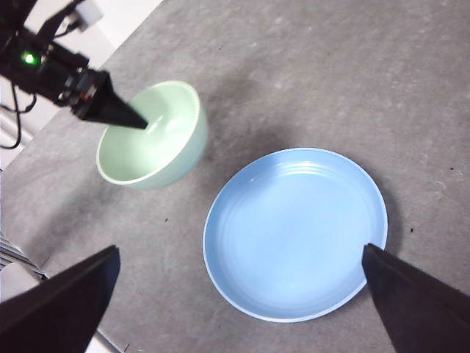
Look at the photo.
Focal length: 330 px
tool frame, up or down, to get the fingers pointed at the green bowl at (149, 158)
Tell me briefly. The gripper should go down.
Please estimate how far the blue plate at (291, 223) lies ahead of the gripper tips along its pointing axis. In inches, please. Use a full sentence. The along-axis distance from the fingertips to the blue plate at (291, 223) works out to 8.8 inches.
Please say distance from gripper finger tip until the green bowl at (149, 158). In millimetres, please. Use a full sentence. The straight-line distance between the gripper tips and the green bowl at (149, 158) is 327 millimetres.
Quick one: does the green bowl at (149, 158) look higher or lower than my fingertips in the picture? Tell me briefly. In the picture, the green bowl at (149, 158) appears higher than the fingertips.
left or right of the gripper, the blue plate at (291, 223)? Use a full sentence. From the hand's current position, the blue plate at (291, 223) is to the right.
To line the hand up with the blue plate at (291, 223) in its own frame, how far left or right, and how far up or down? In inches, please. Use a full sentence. It's 2.2 inches right and 4.5 inches down in the gripper's frame.
